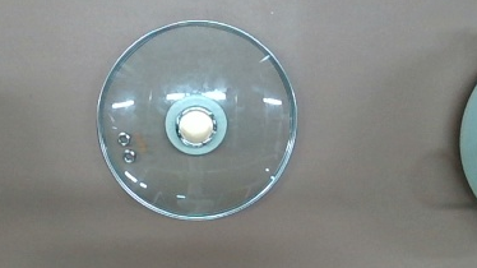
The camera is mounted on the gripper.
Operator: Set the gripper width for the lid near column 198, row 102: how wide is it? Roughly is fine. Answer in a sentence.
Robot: The width across the lid near column 198, row 102 works out to 24 centimeters.
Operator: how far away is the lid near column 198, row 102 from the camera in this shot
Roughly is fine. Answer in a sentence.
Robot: The depth of the lid near column 198, row 102 is 59 centimeters.
